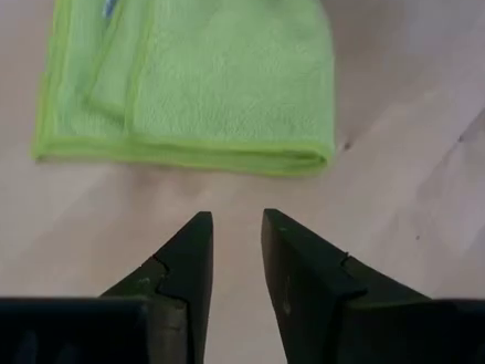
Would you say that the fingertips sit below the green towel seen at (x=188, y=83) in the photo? yes
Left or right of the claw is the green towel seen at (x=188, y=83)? left
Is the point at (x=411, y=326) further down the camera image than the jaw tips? yes
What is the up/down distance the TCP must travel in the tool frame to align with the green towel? up: 0.031 m
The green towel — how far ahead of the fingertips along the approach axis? approximately 0.115 m
